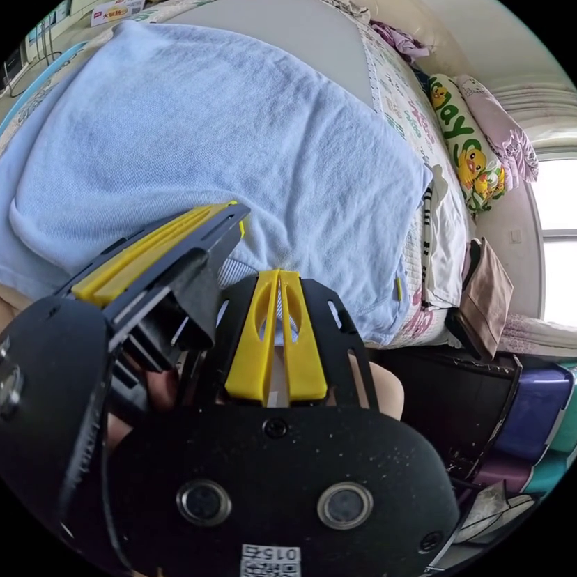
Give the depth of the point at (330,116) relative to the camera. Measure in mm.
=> 250 millimetres
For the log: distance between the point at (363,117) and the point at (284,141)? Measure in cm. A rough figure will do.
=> 19 centimetres
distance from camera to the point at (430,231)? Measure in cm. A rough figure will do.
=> 57 centimetres
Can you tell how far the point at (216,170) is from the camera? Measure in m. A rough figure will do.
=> 0.20 metres
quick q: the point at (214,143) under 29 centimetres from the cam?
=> yes
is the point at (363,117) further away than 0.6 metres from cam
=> no
